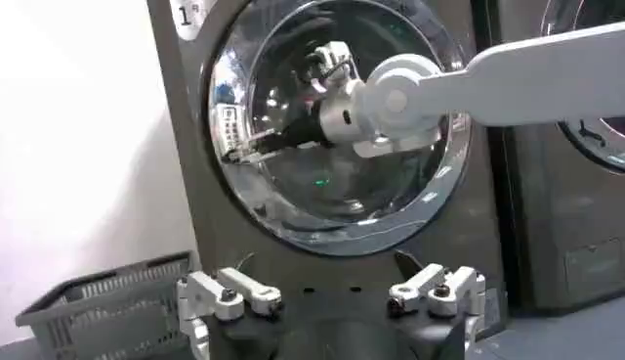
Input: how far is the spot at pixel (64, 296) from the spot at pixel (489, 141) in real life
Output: roughly 1381 millimeters
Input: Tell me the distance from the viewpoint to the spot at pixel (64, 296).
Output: roughly 1056 millimeters
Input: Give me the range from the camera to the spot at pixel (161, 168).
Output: roughly 1487 millimeters
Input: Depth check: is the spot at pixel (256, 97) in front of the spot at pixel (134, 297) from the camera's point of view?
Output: yes
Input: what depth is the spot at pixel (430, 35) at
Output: roughly 661 millimeters
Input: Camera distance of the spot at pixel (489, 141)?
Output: roughly 824 millimeters
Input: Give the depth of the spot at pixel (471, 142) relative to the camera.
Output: roughly 693 millimeters
